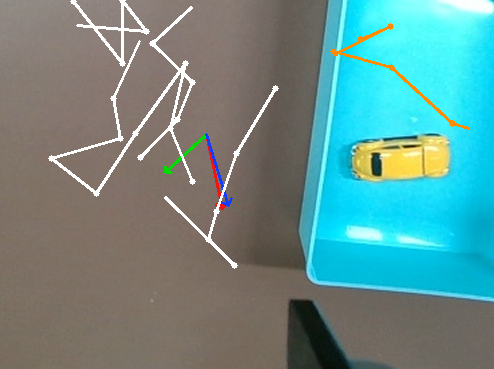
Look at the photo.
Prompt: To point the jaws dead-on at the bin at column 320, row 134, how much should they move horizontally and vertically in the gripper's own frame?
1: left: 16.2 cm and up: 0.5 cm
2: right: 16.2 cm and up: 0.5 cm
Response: 2

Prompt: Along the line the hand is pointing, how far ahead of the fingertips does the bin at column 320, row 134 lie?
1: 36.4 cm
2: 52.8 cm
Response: 1

